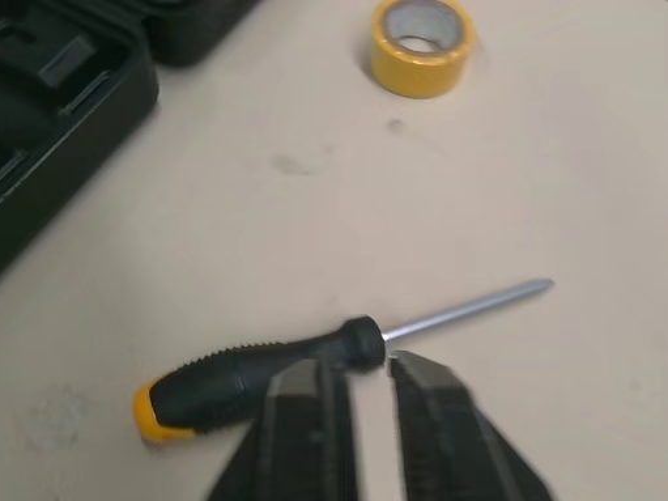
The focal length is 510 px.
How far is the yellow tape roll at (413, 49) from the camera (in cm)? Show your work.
Physical size ≈ 4.1 cm
Endpoints: (373, 49), (469, 49)
Size in pixels = 469 − 373 = 96 px
Distance = focal length × physical size ÷ size in pixels = 510 × 4.1 ÷ 96 = 21.8 cm
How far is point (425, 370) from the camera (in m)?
0.09
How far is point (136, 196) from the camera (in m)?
0.21
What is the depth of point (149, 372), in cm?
18.1
